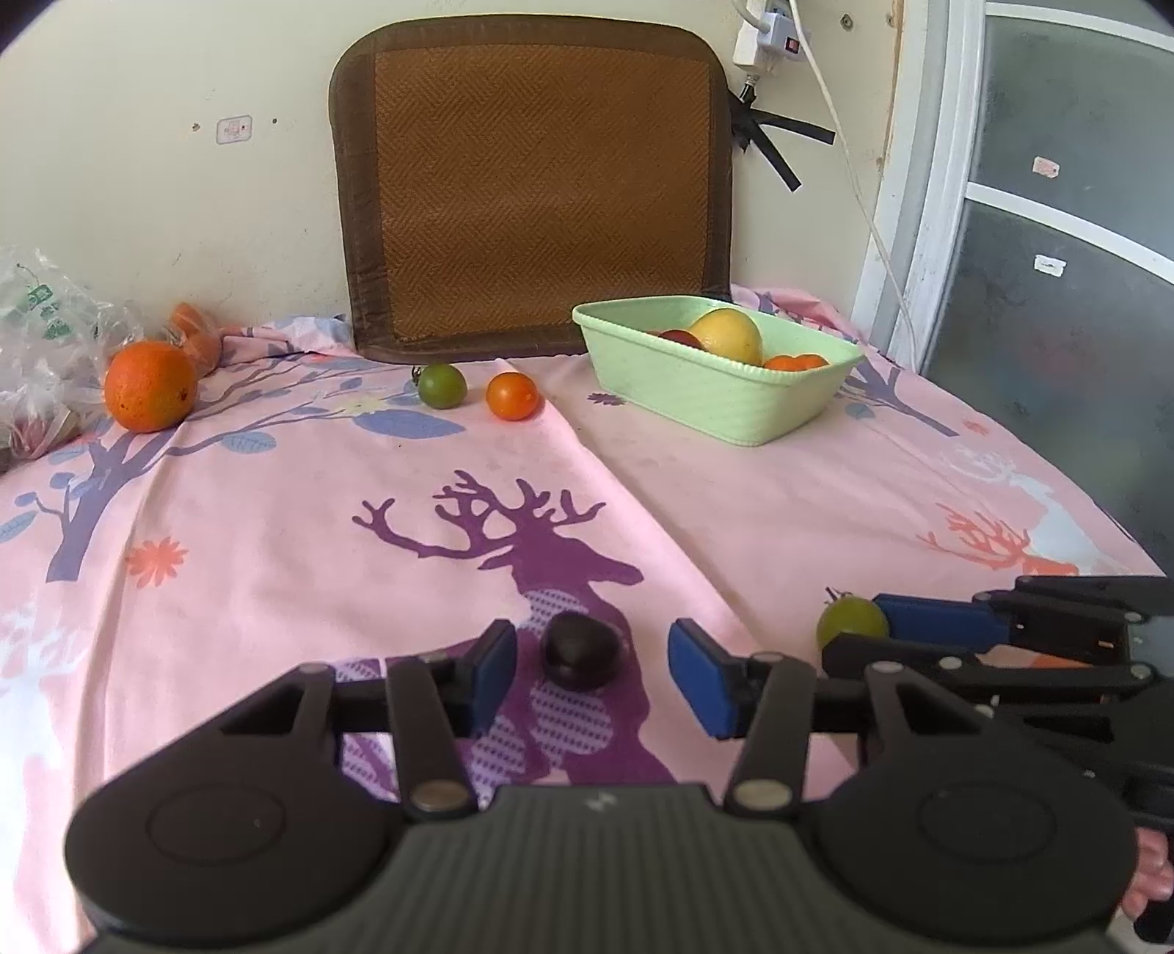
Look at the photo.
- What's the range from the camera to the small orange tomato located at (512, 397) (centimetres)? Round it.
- That's 30 cm.
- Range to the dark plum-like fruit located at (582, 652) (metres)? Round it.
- 0.16 m, roughly.
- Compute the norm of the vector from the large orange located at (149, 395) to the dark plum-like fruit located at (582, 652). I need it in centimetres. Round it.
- About 31 cm, straight-line.
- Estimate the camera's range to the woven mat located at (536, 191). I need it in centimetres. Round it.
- 44 cm, roughly.
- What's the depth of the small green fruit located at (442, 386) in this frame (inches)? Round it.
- Somewhere near 12 in.
